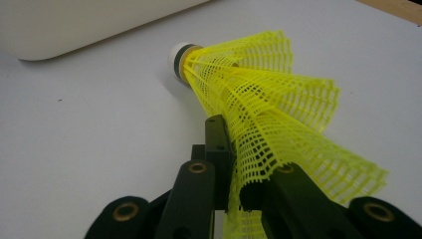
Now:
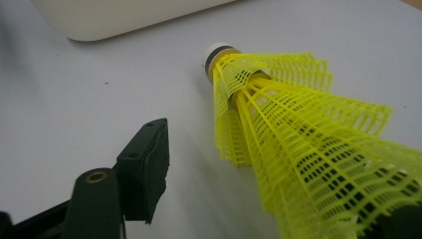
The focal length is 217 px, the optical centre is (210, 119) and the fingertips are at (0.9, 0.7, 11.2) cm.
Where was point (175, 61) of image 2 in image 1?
[139, 68]
